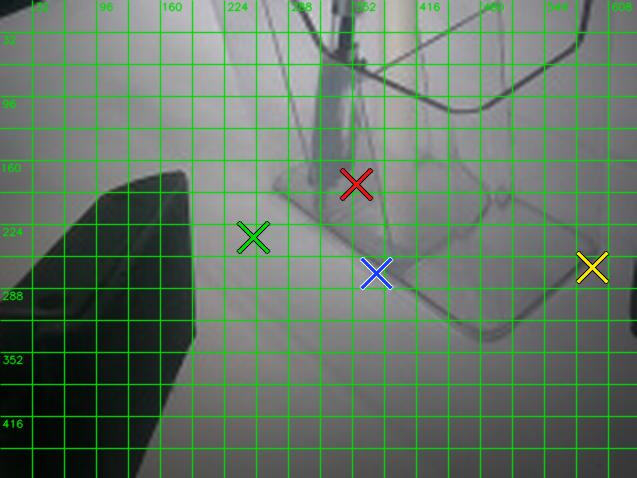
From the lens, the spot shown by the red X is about 23.5 centimeters away.
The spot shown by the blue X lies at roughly 25.9 centimeters from the camera.
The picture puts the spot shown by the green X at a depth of 28.6 centimeters.
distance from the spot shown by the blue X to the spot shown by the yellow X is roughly 7.3 centimeters
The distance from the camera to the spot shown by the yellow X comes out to 24.0 centimeters.
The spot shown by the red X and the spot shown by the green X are 6.6 centimeters apart.
